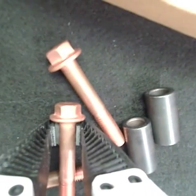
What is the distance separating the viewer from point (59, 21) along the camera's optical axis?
0.11 metres

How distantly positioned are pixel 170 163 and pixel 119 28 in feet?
0.38

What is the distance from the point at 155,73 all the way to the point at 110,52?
0.04m

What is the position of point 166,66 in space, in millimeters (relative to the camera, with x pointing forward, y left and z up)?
(132, -47, 22)

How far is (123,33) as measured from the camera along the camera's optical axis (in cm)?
12.2

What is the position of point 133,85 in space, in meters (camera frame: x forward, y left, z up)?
(0.134, -0.025, 0.009)

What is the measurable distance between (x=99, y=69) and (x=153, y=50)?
3.8 cm

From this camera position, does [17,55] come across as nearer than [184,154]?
Yes

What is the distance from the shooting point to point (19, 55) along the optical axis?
0.374ft

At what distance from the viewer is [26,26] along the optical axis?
11.1 cm

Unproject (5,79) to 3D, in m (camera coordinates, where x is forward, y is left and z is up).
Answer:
(0.116, 0.061, 0.012)

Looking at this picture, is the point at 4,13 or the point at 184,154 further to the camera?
the point at 184,154

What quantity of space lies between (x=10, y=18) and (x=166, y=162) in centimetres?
15.5

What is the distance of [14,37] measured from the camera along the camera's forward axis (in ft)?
0.36

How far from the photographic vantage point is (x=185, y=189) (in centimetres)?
16.8

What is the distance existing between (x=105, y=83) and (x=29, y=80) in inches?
2.05

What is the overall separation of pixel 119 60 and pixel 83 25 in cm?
3.3

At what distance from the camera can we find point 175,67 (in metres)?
0.13

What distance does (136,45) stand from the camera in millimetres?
125

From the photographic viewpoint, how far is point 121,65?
0.13 metres
